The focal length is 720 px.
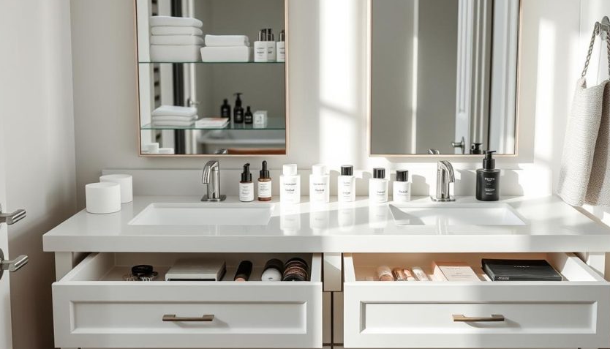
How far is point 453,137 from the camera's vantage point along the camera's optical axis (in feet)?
8.20

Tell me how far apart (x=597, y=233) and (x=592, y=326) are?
11.8 inches

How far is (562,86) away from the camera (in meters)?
2.48

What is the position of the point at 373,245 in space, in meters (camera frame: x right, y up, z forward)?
(0.19, -0.20, 1.99)

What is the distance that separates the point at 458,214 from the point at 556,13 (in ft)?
2.57

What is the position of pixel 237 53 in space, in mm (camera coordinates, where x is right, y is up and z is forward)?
(-229, 410, 2462)

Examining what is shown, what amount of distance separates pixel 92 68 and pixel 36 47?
283 mm

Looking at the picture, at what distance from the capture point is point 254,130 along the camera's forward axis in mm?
2514

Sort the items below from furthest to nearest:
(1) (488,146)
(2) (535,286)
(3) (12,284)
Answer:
1. (1) (488,146)
2. (3) (12,284)
3. (2) (535,286)

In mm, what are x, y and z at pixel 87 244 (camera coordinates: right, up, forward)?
(-606, -196, 2038)

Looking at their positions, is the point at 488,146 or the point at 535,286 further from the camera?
the point at 488,146

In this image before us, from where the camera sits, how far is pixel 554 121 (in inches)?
98.4

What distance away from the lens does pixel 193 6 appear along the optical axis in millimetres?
2459

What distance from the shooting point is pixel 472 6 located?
2437 mm

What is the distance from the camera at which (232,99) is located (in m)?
2.48

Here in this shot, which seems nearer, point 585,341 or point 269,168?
point 585,341

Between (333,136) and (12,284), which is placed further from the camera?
(333,136)

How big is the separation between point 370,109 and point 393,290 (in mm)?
842

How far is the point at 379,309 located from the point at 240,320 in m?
0.36

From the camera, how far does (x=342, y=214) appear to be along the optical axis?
2269 mm

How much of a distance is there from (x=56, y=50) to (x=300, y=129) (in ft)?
2.80

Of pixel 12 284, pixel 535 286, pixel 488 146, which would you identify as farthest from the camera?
pixel 488 146

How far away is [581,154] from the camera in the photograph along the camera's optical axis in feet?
7.12
